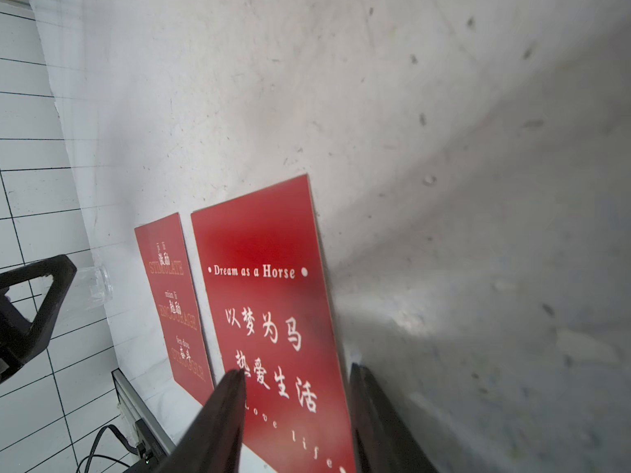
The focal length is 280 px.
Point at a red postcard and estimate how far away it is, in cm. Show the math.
Position in the image: (160, 236)
Endpoints: (156, 220), (193, 397)
Apparent span = √((193 − 156)² + (397 − 220)²) = 181 px
True span ≈ 13.7 cm
Depth = focal length × true span / apparent span = 280 × 13.7 / 181 = 21.2 cm
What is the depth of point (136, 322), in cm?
33.3
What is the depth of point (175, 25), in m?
0.146
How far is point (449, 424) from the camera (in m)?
0.075
